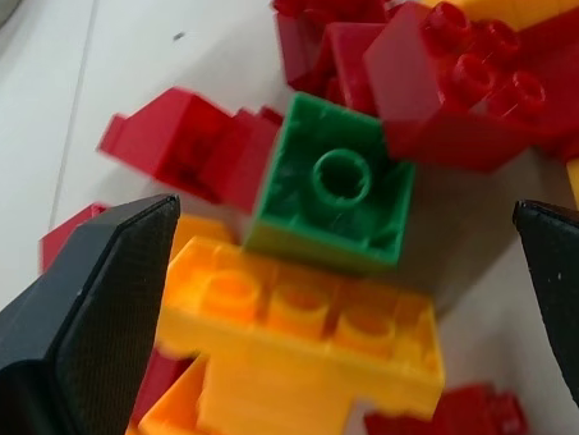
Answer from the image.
how far away is the spot at pixel (412, 19) from the camera in this shot
In cm, please. Tell me briefly.
Somewhere near 9.9 centimetres.
What distance is the spot at pixel (494, 9) from the camera at (cm)? Tell me briefly.
Close to 10.7 centimetres.
What is the distance between the camera and the green block (cm)? Tell me briefly. Don't guess: give can't see it if it isn't shown.
10.3 centimetres or so.
